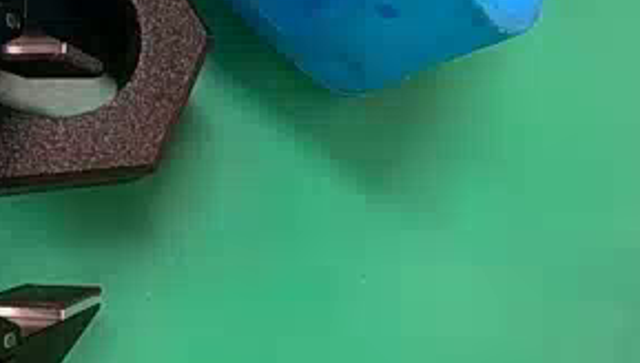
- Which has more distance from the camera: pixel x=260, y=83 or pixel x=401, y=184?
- pixel x=401, y=184
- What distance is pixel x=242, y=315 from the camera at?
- about 20.6 cm
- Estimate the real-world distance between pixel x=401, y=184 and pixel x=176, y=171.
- about 12.0 cm
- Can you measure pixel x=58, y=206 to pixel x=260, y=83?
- about 9.9 cm
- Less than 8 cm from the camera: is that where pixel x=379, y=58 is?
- no
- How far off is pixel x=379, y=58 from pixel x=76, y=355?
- about 16.0 cm
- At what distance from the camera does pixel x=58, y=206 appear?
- about 17.1 cm
